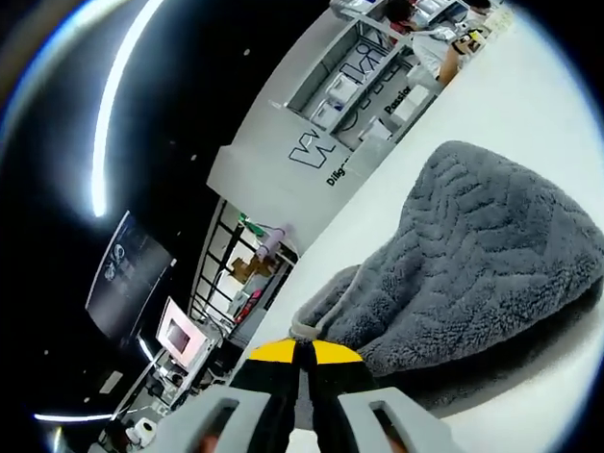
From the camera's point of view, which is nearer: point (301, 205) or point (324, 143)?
Point (324, 143), it seems.
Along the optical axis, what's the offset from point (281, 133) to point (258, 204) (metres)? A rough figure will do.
It's 0.5 m farther away.
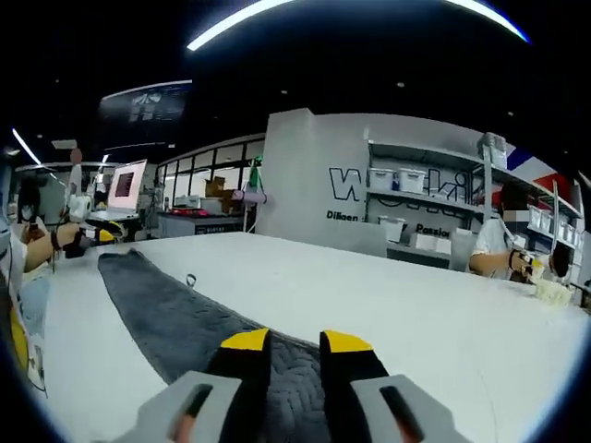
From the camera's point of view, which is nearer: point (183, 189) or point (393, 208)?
Point (393, 208), it seems.
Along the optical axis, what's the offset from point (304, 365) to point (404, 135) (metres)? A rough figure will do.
It's 2.0 m farther away.
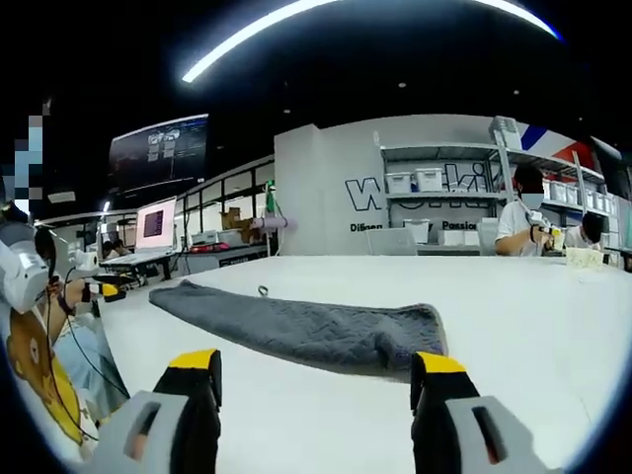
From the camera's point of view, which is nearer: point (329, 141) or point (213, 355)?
Point (213, 355), it seems.
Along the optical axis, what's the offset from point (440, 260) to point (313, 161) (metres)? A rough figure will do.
It's 2.0 m farther away.
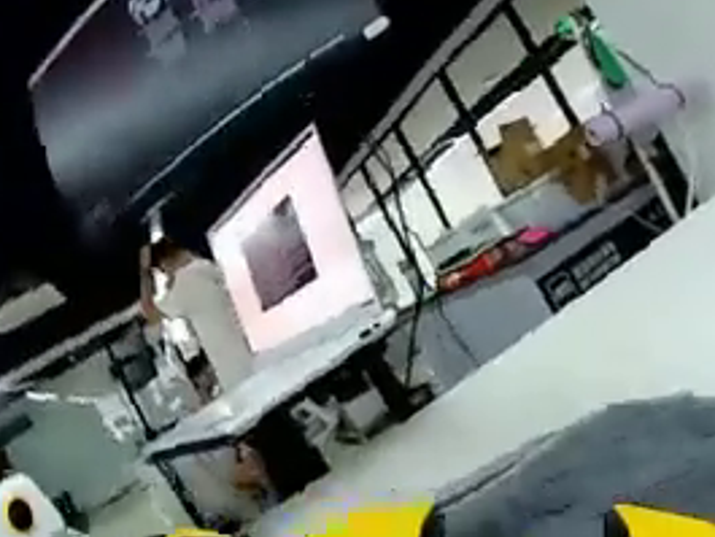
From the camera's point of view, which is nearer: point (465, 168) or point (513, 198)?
Point (513, 198), it seems.
